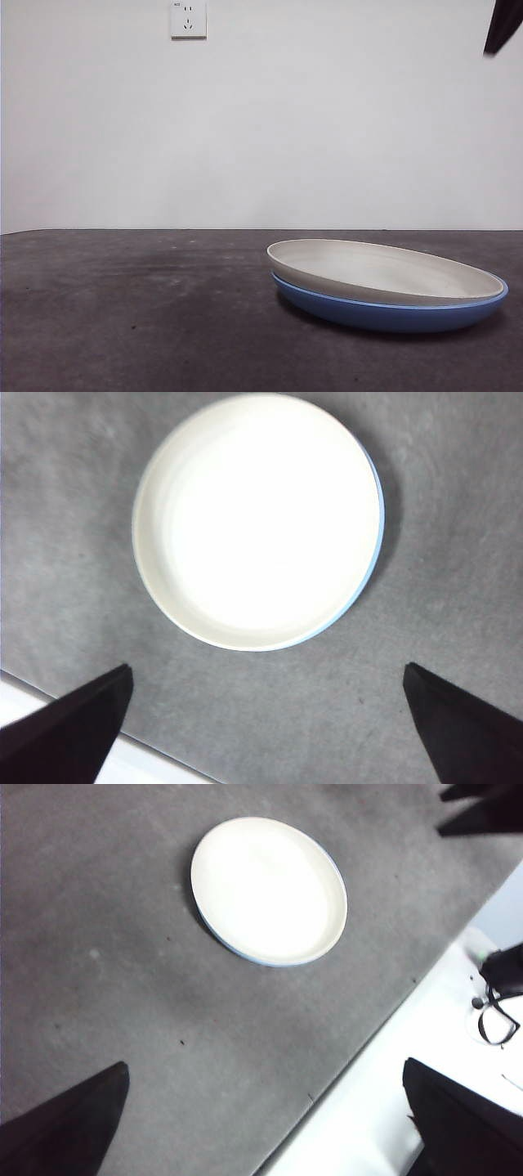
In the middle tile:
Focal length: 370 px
fingertips to the blue plate at (372, 559), forward component along the approach axis only? Answer in a sentence. Answer: The approach-axis offset between the TCP and the blue plate at (372, 559) is 14.7 centimeters.
Is it an upward or downward move in the gripper's image to point at the white plate at (257, 518)? Answer in a sentence. Answer: Per the wrist feed, pointing the jaws at the white plate at (257, 518) needs a move up.
What's the horizontal offset of the blue plate at (372, 559) from the tool tip in this view? Answer in a sentence. Answer: Taken left-right from the claw, the blue plate at (372, 559) is located 7.3 centimeters to the right.
What lateral offset do the fingertips have to make up to be aligned with the white plate at (257, 518)? Answer in a sentence. Answer: The left/right gap between the gripper fingers and the white plate at (257, 518) measures 0.9 centimeters to the left.
